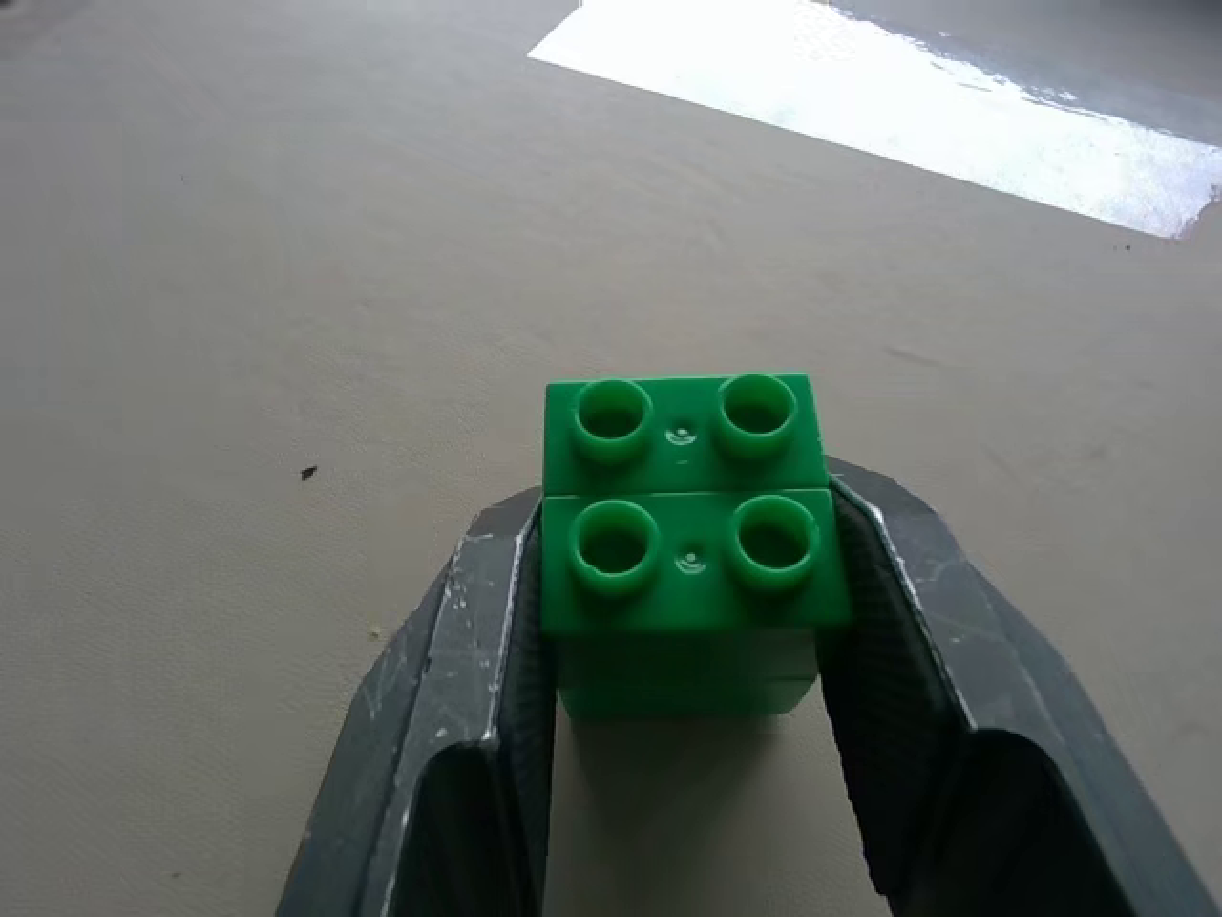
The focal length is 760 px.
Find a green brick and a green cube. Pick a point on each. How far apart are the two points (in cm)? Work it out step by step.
Green brick: pixel (690, 447), depth ≈ 8.3 cm
Green cube: pixel (694, 572), depth ≈ 7.5 cm
Gap in the image plane ≈ 1.3 cm
Depth gap = 8.3 - 7.5 = 0.8 cm
Total distance = √(gap in the image plane² + depth gap²) = √(1.3² + 0.8²) = 1.5 cm
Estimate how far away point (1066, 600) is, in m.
0.109
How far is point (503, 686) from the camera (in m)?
0.061
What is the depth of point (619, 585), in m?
0.072
